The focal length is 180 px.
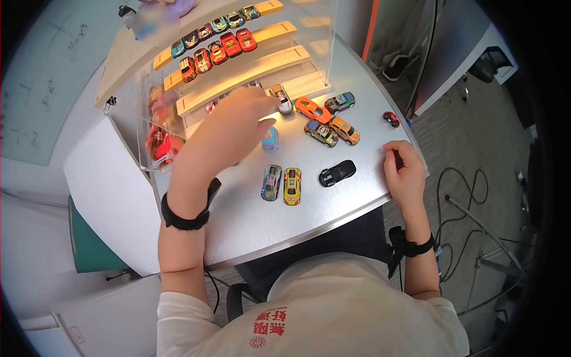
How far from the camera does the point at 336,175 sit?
30.0 centimetres

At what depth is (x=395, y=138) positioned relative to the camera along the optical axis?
0.290 metres

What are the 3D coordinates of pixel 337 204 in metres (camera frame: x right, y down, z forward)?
(0.131, 0.033, 0.307)

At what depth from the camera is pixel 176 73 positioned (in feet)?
0.986

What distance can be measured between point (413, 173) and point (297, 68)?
30.1 cm

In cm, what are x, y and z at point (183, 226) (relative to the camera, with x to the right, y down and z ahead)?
(-11.0, 5.6, 23.0)

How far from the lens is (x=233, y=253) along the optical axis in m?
0.347

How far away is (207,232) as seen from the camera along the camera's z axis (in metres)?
0.367

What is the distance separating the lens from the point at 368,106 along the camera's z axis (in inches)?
12.08

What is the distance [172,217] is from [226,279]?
0.977 m

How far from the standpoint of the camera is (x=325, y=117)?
1.025 feet

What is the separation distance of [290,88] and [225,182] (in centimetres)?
23.2

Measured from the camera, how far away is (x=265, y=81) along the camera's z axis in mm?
333

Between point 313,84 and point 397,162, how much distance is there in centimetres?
22.2

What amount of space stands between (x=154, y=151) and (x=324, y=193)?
0.366 m

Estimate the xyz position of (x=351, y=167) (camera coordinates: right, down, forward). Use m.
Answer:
(0.154, -0.032, 0.297)

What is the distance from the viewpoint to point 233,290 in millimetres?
458

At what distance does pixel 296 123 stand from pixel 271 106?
4.77 inches
